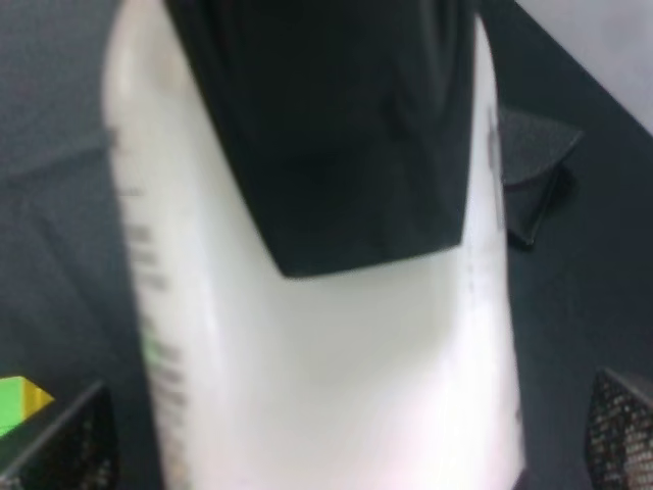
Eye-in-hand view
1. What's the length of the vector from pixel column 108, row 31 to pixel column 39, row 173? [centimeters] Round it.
Going straight from pixel column 108, row 31 to pixel column 39, row 173 covers 10 centimeters.
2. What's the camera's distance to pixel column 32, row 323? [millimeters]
Along the camera's viewing axis, pixel column 32, row 323 is 292 millimeters out.
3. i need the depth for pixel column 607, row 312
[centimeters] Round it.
Pixel column 607, row 312 lies at roughly 35 centimeters from the camera.
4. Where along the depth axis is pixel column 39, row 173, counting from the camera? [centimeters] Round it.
Pixel column 39, row 173 is at a depth of 33 centimeters.
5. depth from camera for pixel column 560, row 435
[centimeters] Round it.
The depth of pixel column 560, row 435 is 32 centimeters.
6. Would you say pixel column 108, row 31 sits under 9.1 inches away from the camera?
No
